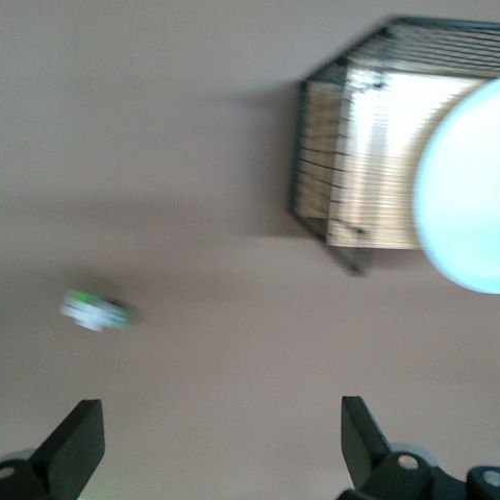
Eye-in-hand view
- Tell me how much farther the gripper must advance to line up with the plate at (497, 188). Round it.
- 20 cm
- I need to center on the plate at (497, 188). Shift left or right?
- right
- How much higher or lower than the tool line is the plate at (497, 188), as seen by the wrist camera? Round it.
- 10 cm up
